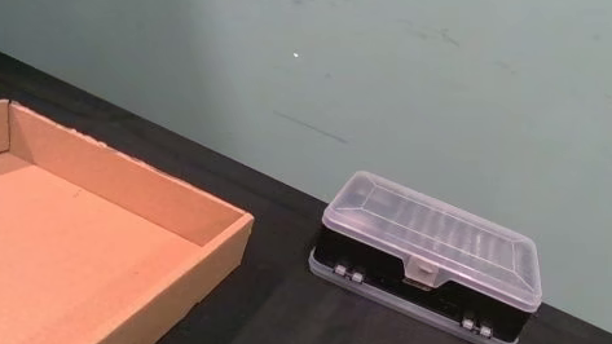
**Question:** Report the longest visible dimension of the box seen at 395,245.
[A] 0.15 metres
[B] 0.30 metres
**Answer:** A

